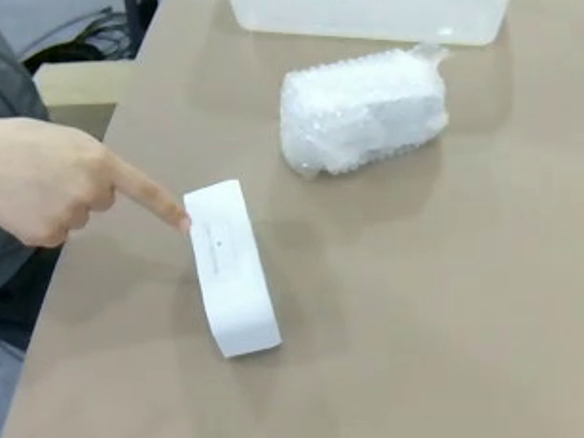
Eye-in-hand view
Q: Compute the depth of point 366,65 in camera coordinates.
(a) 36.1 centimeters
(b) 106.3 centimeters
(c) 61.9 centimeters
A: (c)
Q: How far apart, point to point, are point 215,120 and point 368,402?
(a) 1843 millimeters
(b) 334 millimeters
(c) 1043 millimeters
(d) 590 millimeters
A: (b)
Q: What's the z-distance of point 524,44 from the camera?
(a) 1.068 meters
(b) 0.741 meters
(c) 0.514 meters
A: (b)
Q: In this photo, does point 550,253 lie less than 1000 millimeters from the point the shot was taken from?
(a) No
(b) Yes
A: (b)
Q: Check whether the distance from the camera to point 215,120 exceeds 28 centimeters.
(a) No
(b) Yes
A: (b)
